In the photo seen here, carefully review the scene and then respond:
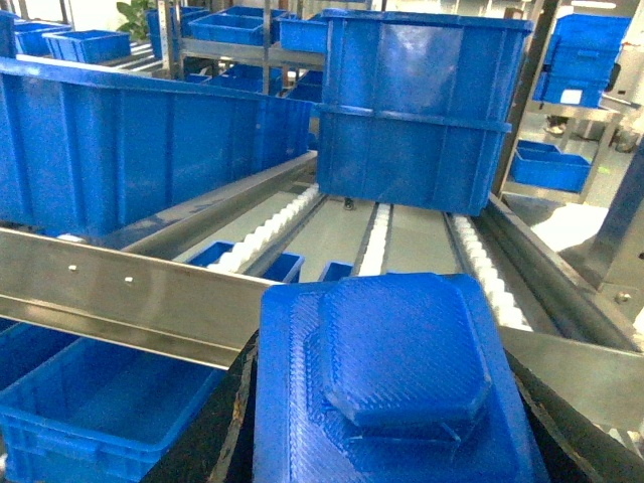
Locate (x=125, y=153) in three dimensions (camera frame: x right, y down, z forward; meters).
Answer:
(-0.219, -0.104, 0.431)

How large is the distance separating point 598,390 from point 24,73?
0.57 m

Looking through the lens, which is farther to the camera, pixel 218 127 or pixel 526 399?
pixel 218 127

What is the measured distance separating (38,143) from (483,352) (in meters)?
0.48

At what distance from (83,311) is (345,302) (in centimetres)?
40.8

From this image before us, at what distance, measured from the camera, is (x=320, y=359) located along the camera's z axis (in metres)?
0.07

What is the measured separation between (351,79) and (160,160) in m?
0.40

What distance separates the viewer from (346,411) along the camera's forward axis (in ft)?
0.20

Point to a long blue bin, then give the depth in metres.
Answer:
[152,141], 0.477 metres

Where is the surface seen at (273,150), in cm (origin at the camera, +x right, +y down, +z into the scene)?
(-13.2, -23.1, 93.0)

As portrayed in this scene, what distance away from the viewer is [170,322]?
38.4 cm

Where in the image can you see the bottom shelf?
(111, 390)

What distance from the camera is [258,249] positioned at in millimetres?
502

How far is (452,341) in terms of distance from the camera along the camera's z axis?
2.66 inches

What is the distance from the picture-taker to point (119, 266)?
369 millimetres

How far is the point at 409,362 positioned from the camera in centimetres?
6.4

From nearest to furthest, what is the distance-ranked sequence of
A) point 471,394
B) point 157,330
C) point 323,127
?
point 471,394
point 157,330
point 323,127

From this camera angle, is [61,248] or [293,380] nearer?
[293,380]

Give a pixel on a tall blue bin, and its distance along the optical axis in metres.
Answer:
(423, 112), 0.729 metres

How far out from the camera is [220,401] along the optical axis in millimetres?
70
